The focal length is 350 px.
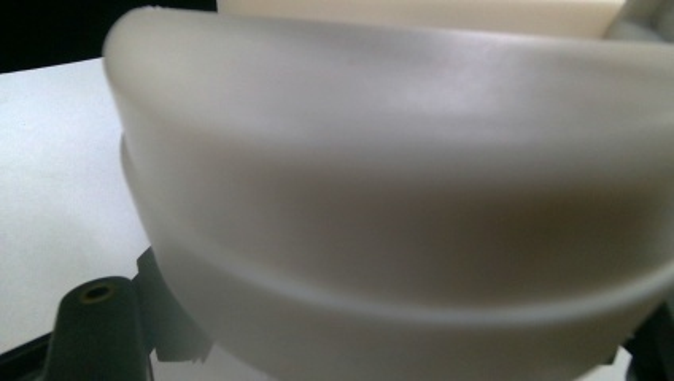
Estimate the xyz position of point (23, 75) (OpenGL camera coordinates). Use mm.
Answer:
(-292, 107, -321)

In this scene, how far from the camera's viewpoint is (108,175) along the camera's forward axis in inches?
8.26

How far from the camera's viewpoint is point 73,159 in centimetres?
22.0

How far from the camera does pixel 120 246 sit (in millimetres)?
167

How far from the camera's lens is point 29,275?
0.151 m

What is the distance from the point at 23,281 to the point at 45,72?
27.7 cm

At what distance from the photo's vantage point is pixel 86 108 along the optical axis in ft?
0.902

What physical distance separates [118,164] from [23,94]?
0.157 m

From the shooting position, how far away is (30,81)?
31.1 cm

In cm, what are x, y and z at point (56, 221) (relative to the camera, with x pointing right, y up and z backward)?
(-14.5, -1.6, -17.7)

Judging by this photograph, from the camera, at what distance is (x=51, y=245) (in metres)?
0.165

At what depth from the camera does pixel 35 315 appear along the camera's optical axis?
13.7 cm

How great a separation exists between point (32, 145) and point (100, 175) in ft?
0.222
